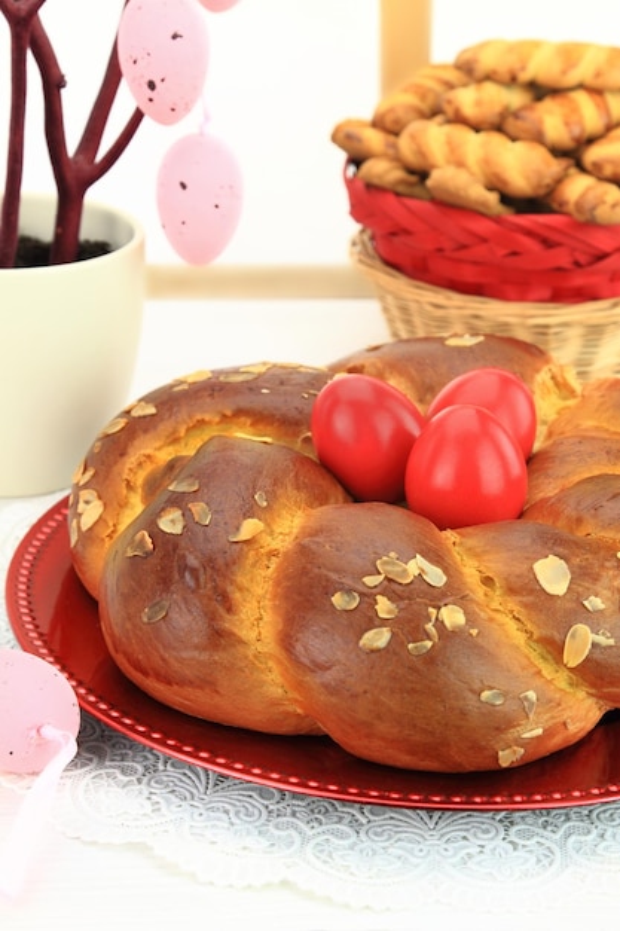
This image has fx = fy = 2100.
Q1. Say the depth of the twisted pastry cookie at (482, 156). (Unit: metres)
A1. 1.039

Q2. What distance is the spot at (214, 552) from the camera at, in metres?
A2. 0.789

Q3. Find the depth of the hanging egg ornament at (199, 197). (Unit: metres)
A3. 0.934

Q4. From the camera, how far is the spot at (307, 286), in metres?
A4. 1.316

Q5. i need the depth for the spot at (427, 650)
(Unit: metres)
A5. 0.754

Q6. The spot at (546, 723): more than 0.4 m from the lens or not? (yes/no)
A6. Yes

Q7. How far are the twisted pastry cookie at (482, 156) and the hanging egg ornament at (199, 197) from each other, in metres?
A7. 0.174

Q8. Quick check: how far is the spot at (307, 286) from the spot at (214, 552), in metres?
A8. 0.548

